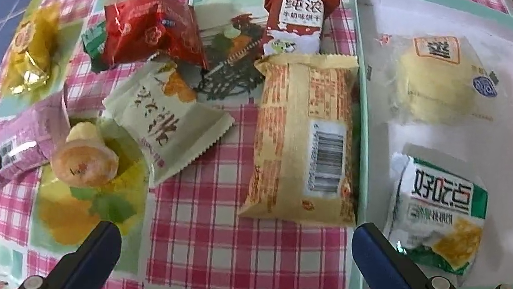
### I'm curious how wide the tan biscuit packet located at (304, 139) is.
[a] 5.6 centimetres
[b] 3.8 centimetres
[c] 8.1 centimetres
a

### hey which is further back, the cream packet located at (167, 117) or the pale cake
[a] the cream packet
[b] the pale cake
a

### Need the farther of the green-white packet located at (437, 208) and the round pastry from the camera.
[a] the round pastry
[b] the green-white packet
a

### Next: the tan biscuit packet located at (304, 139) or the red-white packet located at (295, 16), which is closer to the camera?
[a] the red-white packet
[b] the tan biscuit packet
b

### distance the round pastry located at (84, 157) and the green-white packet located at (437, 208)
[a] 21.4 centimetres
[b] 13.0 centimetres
a

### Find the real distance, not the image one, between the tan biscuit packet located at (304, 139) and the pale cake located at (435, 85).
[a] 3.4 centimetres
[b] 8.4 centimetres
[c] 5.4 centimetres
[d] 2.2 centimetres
b

